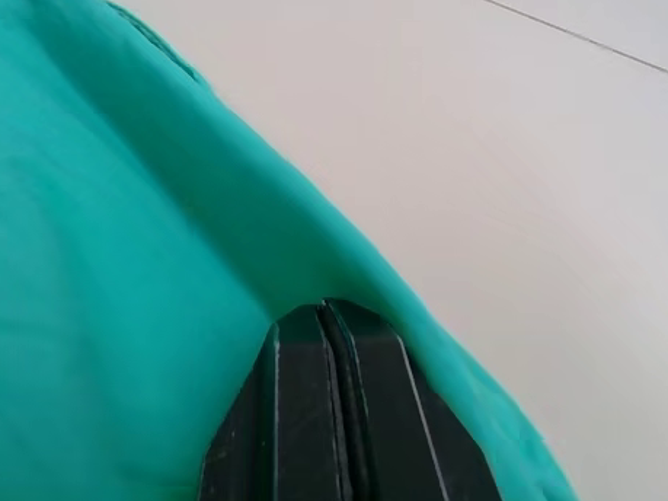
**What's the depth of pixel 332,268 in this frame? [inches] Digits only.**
3.8

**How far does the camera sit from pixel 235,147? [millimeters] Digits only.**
112

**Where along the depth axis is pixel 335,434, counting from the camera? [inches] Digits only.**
2.4

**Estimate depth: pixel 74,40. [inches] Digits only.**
5.6

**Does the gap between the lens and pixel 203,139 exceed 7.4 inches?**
no

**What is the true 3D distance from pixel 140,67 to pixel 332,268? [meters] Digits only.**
0.070

